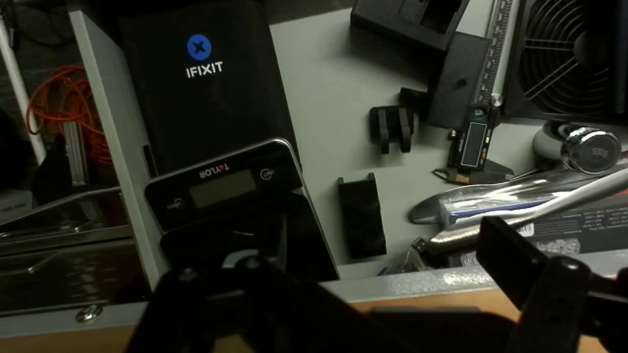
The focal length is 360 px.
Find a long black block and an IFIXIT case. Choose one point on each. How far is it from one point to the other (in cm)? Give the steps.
Long black block: pixel (362, 218), depth ≈ 35.2 cm
IFIXIT case: pixel (205, 97), depth ≈ 32.8 cm
Gap in the image plane ≈ 18.4 cm
Depth gap = 35.2 - 32.8 = 2.4 cm
Distance = sqrt(gap in the image plane^2 + depth gap^2) = sqrt(18.4^2 + 2.4^2) = 18.6 cm
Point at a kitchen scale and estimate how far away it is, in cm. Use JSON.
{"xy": [220, 196], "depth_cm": 34.4}
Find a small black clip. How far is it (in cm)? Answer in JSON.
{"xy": [391, 125], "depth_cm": 33.4}
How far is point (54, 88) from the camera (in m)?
1.180
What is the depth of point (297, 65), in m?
0.340
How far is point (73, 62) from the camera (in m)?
1.165
